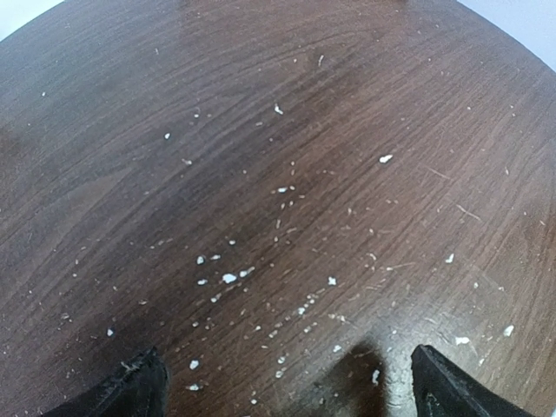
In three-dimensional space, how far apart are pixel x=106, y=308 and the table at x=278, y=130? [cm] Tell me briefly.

The actual distance between pixel x=106, y=308 and the table at x=278, y=130 is close to 12.8cm.

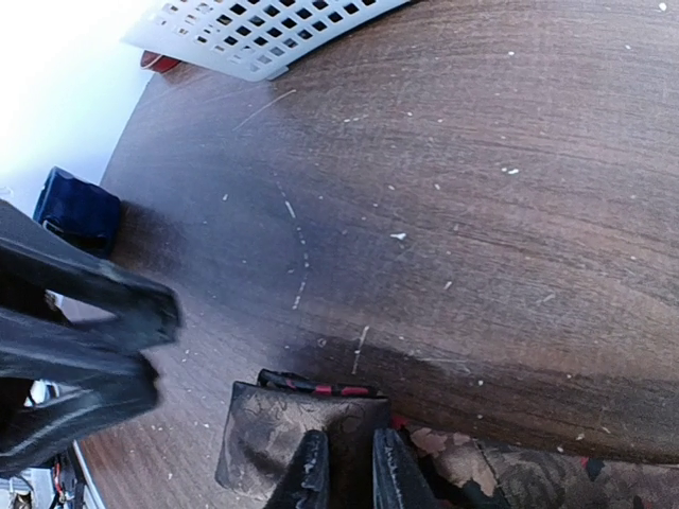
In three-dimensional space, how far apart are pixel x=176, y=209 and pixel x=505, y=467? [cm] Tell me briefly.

The actual distance between pixel x=176, y=209 and pixel x=505, y=467 is close to 25.1cm.

